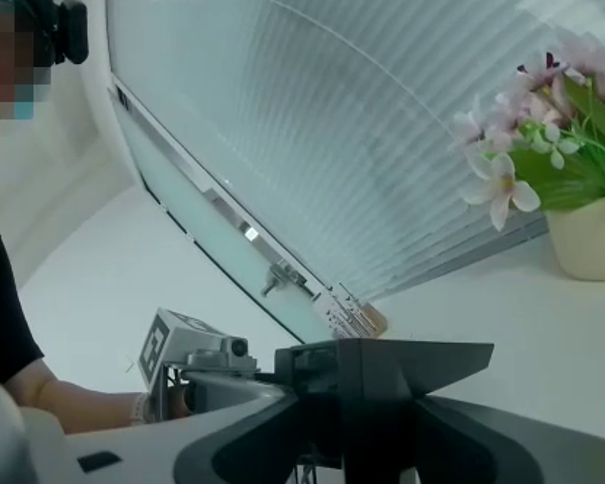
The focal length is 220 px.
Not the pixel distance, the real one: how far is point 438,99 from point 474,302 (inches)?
11.1
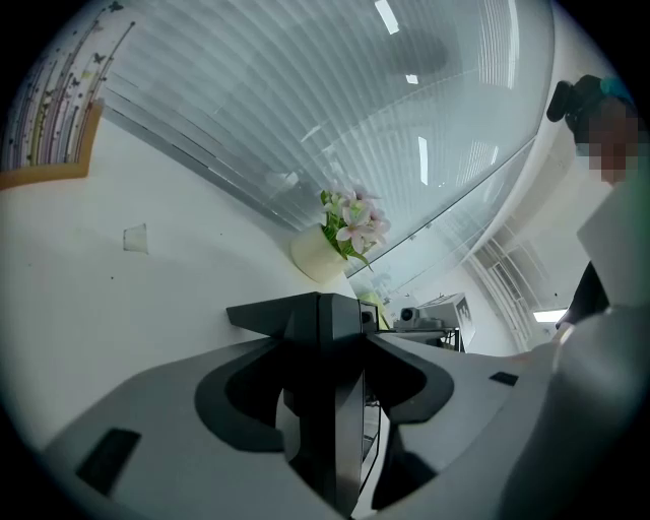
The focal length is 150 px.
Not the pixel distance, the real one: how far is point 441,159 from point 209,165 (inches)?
23.3
